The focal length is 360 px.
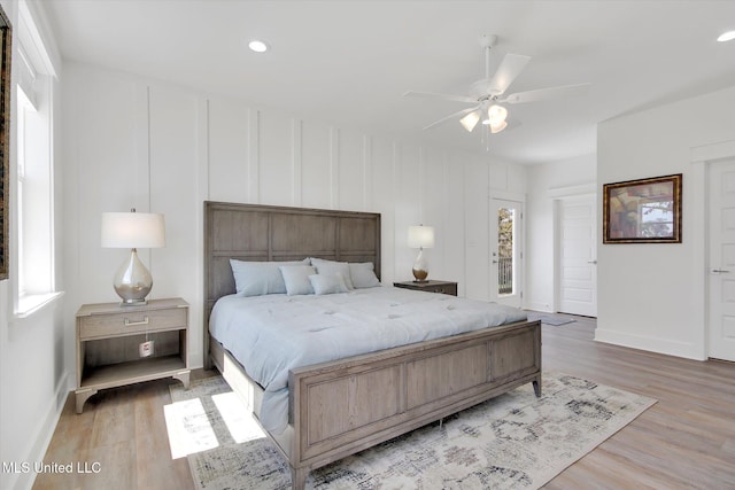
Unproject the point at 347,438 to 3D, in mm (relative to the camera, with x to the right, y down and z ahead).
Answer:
(-106, 1019, 1897)

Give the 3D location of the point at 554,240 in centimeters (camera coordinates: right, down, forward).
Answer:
(342, -8, 662)

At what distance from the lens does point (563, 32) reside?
2621 mm

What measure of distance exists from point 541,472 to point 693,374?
2612mm

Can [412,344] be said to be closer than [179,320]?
Yes

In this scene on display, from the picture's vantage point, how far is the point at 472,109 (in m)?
2.91

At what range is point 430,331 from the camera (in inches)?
92.1

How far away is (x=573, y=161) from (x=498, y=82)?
15.2 feet

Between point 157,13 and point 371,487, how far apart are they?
3.17 m

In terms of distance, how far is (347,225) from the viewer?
4.56 m

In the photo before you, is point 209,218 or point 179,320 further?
point 209,218

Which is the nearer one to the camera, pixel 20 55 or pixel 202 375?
pixel 20 55

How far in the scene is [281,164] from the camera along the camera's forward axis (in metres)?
4.11

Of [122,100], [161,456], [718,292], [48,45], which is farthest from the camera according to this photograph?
[718,292]

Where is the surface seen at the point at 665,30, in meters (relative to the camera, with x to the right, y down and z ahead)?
(2.15, -1.55, 2.60)

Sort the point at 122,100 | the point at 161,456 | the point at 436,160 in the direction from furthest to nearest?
the point at 436,160 > the point at 122,100 > the point at 161,456

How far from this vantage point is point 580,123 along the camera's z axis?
461 centimetres

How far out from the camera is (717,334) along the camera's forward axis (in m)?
3.85

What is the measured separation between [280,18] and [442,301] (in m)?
2.46

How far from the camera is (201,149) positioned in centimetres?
361

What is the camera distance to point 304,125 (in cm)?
430

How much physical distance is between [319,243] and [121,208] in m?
1.98

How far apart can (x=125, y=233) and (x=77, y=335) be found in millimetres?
795
